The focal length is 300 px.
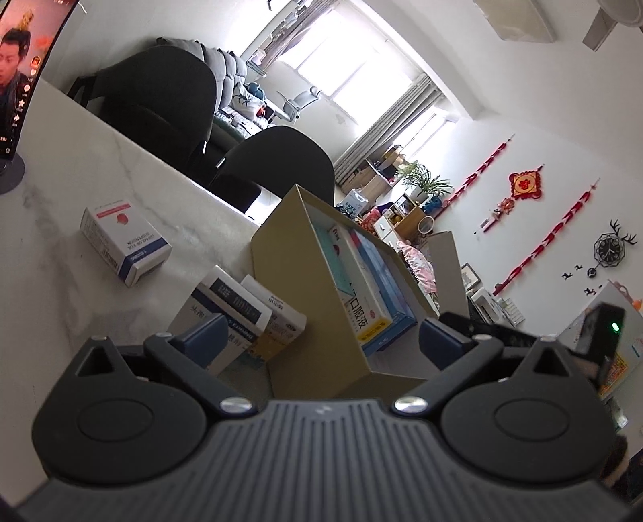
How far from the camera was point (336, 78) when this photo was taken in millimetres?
4071

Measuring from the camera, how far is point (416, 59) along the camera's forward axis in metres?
3.389

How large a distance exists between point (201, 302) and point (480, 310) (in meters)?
2.271

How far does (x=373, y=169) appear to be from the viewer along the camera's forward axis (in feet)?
14.943

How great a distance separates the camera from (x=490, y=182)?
2.913 meters

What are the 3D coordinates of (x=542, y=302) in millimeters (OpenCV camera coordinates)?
(1731, 434, 1900)

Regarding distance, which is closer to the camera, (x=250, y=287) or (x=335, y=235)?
(x=250, y=287)

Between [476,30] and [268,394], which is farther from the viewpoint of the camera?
[476,30]

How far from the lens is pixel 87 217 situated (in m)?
0.215

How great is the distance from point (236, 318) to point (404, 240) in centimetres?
324.5

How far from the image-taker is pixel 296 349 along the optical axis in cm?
26.6

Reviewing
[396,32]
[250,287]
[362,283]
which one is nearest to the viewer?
[250,287]

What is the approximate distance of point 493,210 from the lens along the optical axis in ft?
8.993

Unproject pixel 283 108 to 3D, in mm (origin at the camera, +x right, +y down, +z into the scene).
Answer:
(-599, -2041, 4011)

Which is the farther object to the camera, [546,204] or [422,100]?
[422,100]

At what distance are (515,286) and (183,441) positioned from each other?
2.721m

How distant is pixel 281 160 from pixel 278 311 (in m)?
0.907

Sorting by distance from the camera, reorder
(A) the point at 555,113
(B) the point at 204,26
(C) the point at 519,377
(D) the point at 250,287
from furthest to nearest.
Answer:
(A) the point at 555,113 → (B) the point at 204,26 → (D) the point at 250,287 → (C) the point at 519,377

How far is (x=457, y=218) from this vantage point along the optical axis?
10.172 ft

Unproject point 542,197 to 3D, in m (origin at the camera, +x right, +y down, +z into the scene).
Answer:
(2.082, -0.487, 2.291)

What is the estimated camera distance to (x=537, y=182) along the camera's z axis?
7.858ft

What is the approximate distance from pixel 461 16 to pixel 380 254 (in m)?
3.071

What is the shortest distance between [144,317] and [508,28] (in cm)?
283.6
